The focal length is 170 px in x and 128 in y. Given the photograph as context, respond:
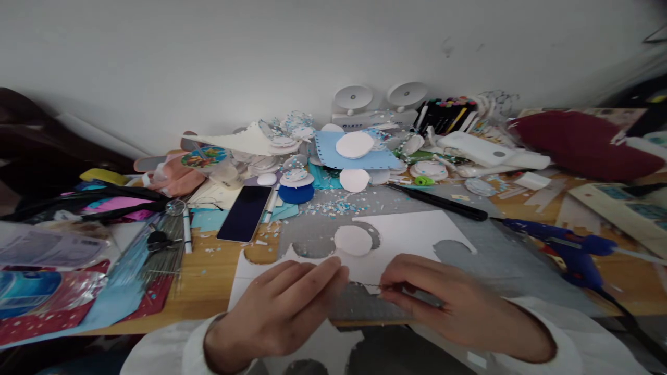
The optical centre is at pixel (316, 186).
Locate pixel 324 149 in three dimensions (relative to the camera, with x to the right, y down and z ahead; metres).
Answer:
(0.020, -0.117, 0.389)

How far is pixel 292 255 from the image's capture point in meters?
0.294

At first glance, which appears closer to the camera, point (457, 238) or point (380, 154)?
point (457, 238)

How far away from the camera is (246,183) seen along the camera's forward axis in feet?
1.359

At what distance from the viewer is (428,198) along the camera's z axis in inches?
13.99

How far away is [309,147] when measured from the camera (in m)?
0.436

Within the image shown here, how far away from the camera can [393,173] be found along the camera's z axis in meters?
0.414

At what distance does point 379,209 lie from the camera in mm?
354

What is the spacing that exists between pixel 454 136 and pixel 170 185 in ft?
2.345

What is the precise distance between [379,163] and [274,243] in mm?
316

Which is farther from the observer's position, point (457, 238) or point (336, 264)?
point (457, 238)

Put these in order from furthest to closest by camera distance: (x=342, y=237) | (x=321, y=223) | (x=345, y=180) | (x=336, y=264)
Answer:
(x=345, y=180) → (x=321, y=223) → (x=342, y=237) → (x=336, y=264)

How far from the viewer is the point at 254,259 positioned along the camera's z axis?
0.967 ft

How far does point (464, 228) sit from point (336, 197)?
0.841ft

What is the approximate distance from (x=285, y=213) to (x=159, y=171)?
388 millimetres

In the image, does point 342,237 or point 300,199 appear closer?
point 342,237

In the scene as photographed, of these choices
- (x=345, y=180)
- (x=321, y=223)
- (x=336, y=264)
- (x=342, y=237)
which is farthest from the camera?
(x=345, y=180)

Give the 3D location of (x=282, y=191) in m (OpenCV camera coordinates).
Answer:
(-0.079, 0.013, 0.389)

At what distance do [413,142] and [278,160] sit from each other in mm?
343

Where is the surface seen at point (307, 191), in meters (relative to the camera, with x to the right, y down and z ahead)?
(-0.022, 0.014, 0.396)

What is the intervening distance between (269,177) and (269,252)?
22.6 cm

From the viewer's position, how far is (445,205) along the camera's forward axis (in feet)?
1.120

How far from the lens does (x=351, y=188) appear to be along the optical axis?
14.91 inches
